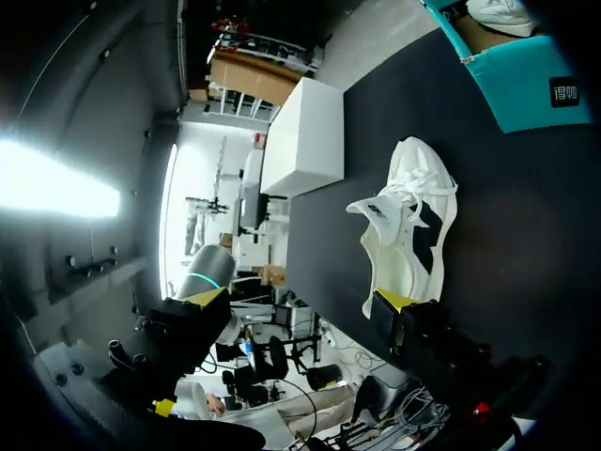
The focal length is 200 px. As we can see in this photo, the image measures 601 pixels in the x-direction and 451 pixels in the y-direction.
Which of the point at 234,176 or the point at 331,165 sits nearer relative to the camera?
the point at 331,165

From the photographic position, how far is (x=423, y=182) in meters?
0.22

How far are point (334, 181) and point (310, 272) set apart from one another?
310 mm

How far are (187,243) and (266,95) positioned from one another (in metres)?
2.95

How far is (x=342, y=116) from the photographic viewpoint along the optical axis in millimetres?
520

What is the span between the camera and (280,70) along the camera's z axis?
253.7 centimetres

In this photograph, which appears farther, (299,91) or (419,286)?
(299,91)

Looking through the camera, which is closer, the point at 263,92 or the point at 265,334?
the point at 265,334

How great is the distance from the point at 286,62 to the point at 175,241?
4337mm

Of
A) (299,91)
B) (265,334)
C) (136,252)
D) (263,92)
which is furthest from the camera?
(136,252)

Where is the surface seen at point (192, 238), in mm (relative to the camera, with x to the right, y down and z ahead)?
(-917, 138, 1476)

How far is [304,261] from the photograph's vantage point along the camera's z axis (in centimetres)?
69.9

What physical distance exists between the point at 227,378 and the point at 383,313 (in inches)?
108.15

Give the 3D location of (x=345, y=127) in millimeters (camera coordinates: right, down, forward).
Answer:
(123, -270, 515)

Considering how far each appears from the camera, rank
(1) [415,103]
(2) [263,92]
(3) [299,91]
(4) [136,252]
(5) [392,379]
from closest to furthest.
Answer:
(1) [415,103], (3) [299,91], (5) [392,379], (2) [263,92], (4) [136,252]

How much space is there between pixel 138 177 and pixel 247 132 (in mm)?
2885

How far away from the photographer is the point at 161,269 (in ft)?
12.34

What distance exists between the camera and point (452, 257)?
0.23m

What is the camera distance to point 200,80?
10.723ft

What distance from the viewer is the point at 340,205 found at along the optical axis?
20.65 inches

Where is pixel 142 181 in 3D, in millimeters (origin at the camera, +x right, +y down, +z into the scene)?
(-3680, -916, 3423)

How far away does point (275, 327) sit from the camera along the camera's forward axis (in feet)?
7.38

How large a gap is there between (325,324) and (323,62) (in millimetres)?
3614
